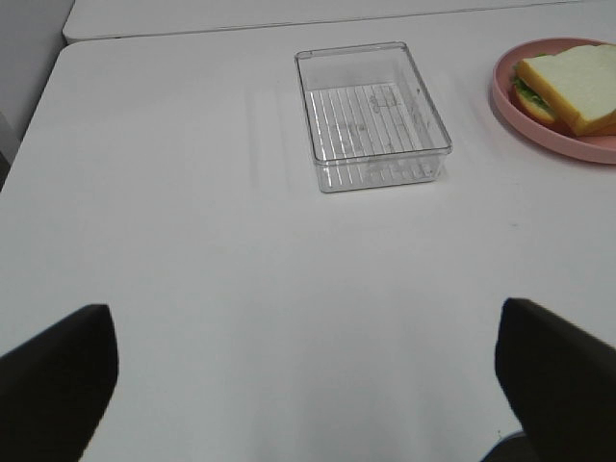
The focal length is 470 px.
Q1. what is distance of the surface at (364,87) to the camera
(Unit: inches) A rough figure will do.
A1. Approx. 23 inches.

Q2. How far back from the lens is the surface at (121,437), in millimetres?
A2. Approx. 336 millimetres.

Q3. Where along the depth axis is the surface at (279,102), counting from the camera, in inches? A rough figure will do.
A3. Approx. 23 inches.

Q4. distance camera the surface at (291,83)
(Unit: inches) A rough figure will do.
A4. Approx. 24 inches.

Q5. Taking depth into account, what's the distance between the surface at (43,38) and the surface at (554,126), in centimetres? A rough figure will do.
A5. Approx. 65 centimetres.

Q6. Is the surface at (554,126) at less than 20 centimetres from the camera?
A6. No.

